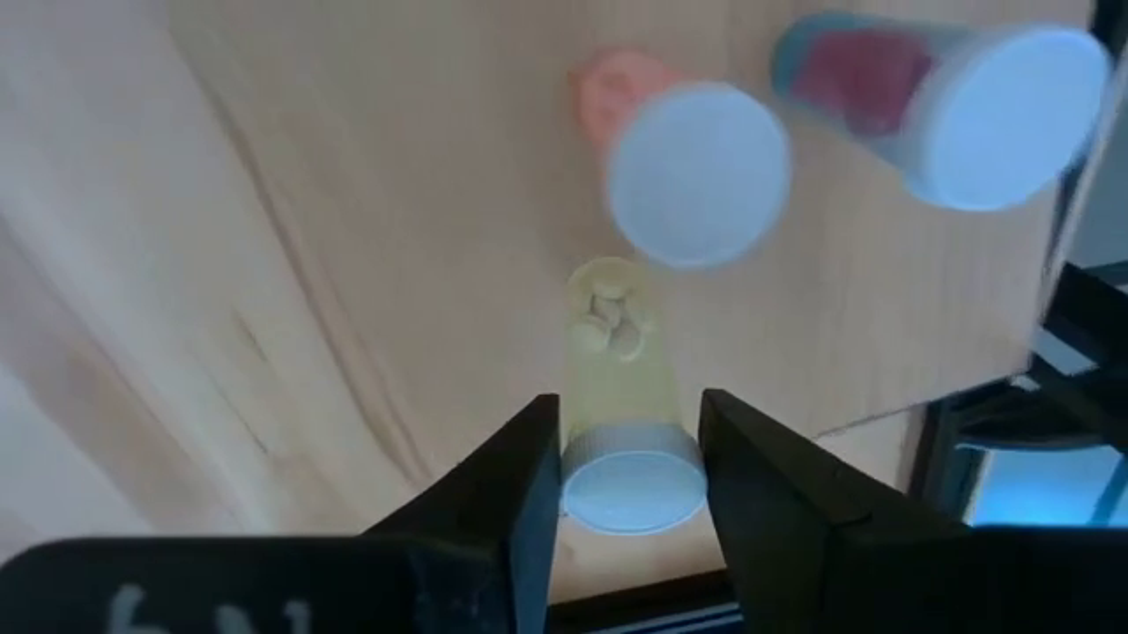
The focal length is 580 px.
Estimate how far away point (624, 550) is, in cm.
30.4
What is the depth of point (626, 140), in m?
0.077
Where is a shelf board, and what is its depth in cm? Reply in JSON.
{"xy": [355, 265], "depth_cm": 19.7}
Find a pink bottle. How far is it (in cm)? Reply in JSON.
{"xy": [697, 168], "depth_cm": 8.0}
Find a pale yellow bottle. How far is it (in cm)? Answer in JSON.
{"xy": [612, 360], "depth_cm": 10.3}
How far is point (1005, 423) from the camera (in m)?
0.230
